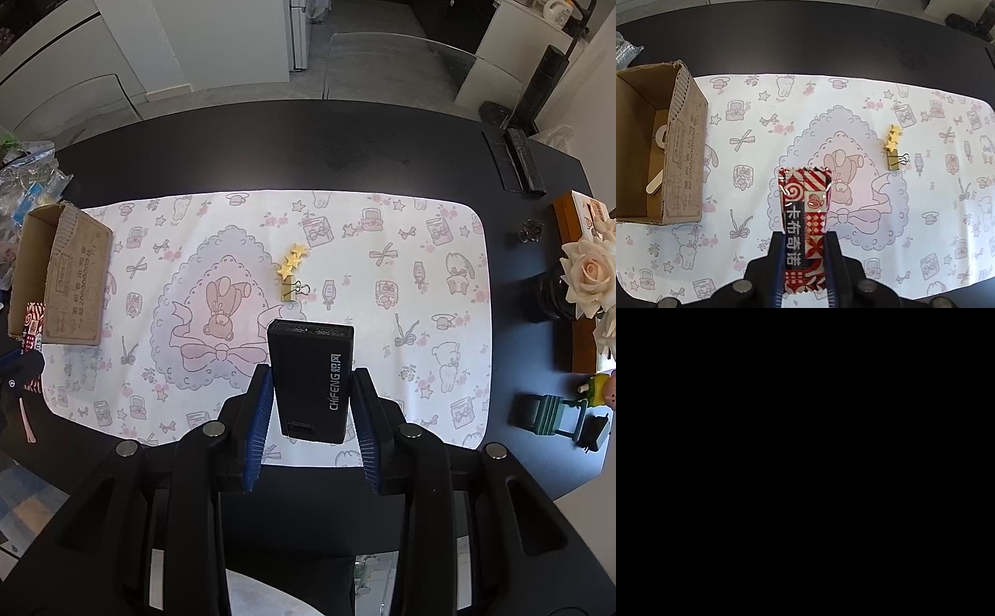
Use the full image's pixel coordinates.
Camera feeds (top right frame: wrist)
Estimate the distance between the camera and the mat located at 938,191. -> Maybe 15.5 inches.
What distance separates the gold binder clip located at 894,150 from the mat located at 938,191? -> approx 4.6 inches
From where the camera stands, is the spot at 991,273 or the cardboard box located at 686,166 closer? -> It's the cardboard box located at 686,166.
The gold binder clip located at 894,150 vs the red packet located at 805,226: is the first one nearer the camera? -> nope
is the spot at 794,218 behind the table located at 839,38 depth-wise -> nope
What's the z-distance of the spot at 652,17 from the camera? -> 17.2 inches, roughly.
